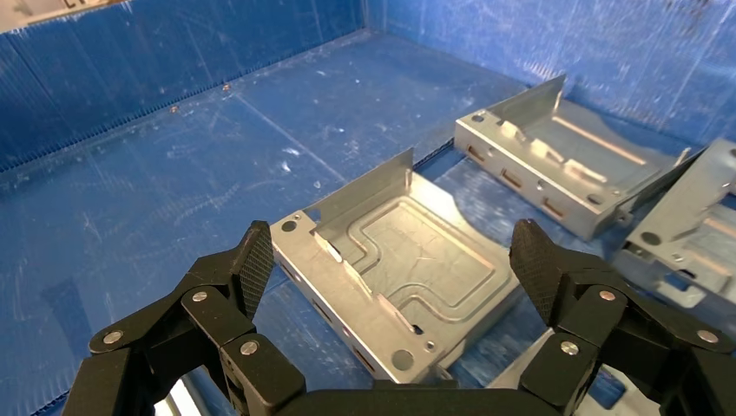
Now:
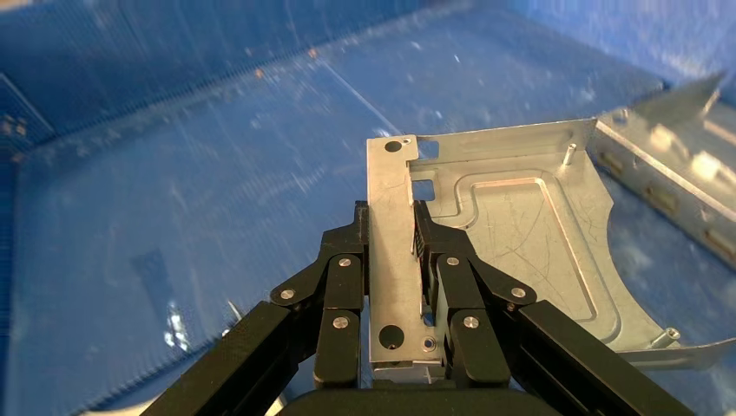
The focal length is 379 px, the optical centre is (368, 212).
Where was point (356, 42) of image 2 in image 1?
[266, 74]
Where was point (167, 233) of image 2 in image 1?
[81, 263]
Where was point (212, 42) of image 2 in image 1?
[123, 83]
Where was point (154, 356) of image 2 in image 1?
[65, 380]
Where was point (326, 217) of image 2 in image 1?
[235, 231]
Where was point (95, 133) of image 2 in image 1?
[2, 180]
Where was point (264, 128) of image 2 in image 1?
[179, 158]
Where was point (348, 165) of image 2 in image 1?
[258, 182]
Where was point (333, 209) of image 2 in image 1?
[244, 221]
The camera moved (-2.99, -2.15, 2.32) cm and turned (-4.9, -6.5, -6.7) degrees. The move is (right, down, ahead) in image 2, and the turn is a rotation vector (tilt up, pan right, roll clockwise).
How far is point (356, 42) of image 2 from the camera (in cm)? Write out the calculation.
Match in image 1: (266, 74)
Lens distortion: small
With the camera's turn undone = (266, 74) rotated by (4.9, 6.5, 6.7) degrees = (327, 31)
Shift in x = 327 - 356 = -29 px
Pixels from centre = 327 - 368 = -41 px
Depth = (focal length * move right - pixels from centre * move ahead) / shift = (379 * (-2.99) - (-41) * 2.32) / (-29) = (-1133.21 - (-95.12)) / (-29) = -1038.09 / (-29) = 35.8 cm
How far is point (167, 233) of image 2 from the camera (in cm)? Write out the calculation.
Match in image 1: (81, 263)
Lens distortion: small
With the camera's turn undone = (81, 263) rotated by (4.9, 6.5, 6.7) degrees = (143, 199)
Shift in y = 199 - 233 = -34 px
Pixels from centre = 199 - 212 = -13 px
Depth = (focal length * move down - pixels from centre * move ahead) / shift = (379 * (-2.15) - (-13) * 2.32) / (-34) = (-814.85 - (-30.16)) / (-34) = -784.69 / (-34) = 23.1 cm
